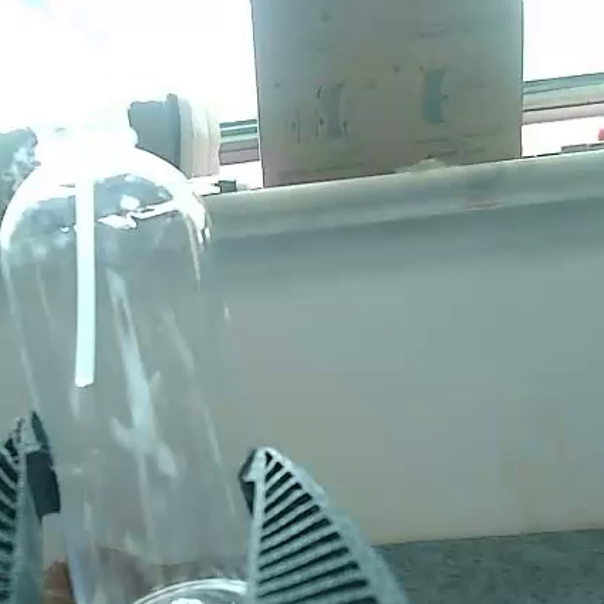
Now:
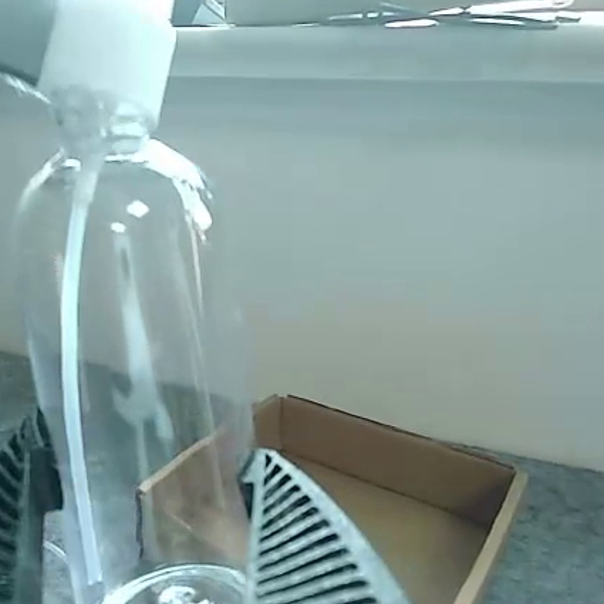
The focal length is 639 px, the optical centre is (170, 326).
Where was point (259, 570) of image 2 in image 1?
on the gripper
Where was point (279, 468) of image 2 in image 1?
on the gripper
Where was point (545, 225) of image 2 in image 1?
[243, 358]
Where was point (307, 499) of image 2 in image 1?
on the gripper
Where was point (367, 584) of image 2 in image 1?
on the gripper
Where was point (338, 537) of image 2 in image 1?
on the gripper
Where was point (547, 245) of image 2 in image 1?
[250, 373]
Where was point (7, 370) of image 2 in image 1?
out of view
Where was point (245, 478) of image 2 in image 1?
on the gripper
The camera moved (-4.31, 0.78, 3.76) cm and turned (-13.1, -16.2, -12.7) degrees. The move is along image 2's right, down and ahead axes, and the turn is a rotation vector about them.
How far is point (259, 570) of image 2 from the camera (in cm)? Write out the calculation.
Match in image 1: it moves with the camera, so can't triangulate
Depth ≈ 10.9 cm
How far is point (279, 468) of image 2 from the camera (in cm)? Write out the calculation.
Match in image 1: it moves with the camera, so can't triangulate
Depth ≈ 13.1 cm
